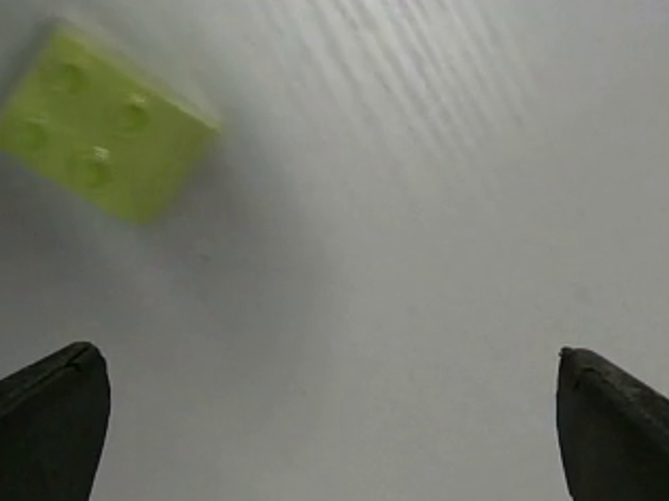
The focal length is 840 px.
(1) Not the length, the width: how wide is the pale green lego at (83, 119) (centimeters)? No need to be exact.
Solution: 3 cm
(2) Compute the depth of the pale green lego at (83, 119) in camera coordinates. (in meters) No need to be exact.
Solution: About 0.19 m from the camera.
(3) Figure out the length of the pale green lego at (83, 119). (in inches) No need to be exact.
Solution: It comes to about 2 in.
